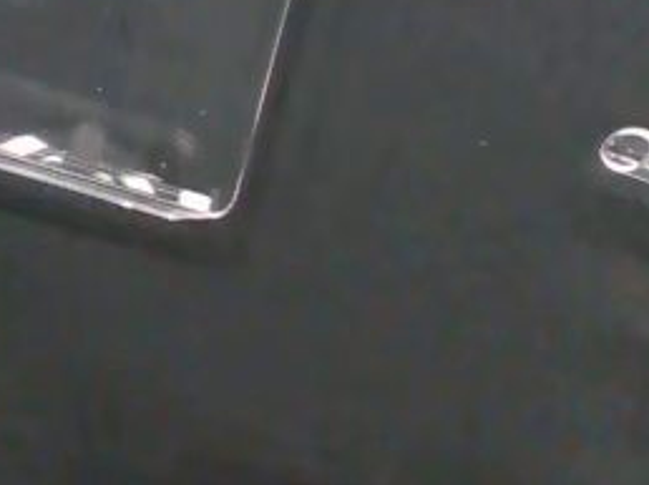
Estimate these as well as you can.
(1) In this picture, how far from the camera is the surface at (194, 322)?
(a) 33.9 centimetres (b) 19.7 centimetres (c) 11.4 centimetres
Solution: a
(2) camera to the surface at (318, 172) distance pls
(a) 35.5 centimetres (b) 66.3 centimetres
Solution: a
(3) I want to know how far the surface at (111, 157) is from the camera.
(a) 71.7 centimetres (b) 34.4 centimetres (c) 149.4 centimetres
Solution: b
